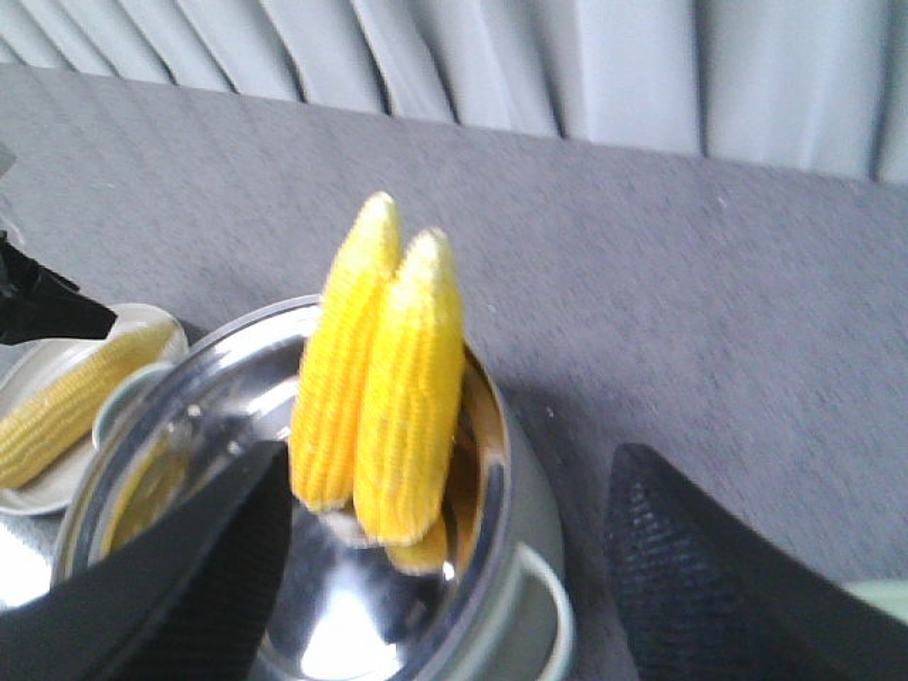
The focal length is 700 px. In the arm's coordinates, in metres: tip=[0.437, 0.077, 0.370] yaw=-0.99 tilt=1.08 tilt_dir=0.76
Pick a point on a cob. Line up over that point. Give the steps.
Cob: at (335, 358)
Going straight down, the gripper lands: below the picture
Error right in the picture ≈ -0.110 m
Error up in the picture ≈ 0.158 m
Picture right, in the arm's axes = (cos(yaw), sin(yaw)) = (cos(-0.99), sin(-0.99)) = (0.549, -0.836)
Picture up, in the arm's axes = (-sin(yaw), cos(yaw)) = (0.836, 0.549)
Move = error right · picture right + error up · picture up = -0.110 · (0.549, -0.836) + 0.158 · (0.836, 0.549) = (0.072, 0.179) m
Goal = tip + move = (0.437, 0.077) + (0.072, 0.179) = (0.509, 0.256) m
Distance to move = √(0.072² + 0.179²) = 0.193 m
Lined up already (within 0.02 m)? 0.193 ≥ 0.02, so no
